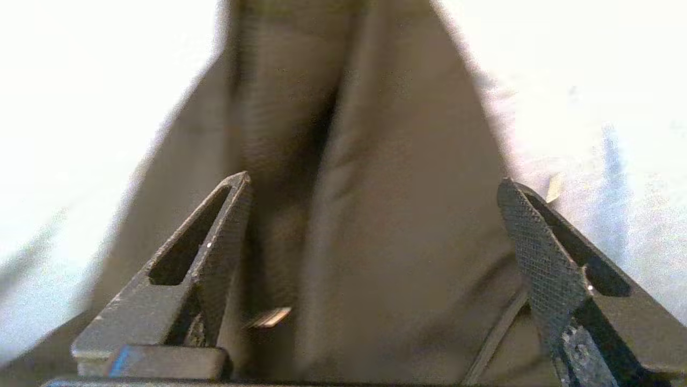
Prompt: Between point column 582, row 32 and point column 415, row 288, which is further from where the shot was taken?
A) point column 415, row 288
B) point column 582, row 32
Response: B) point column 582, row 32

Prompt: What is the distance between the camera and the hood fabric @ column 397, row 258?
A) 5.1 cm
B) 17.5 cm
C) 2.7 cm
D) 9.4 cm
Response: B) 17.5 cm

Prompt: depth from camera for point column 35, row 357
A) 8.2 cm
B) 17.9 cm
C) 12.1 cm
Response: B) 17.9 cm

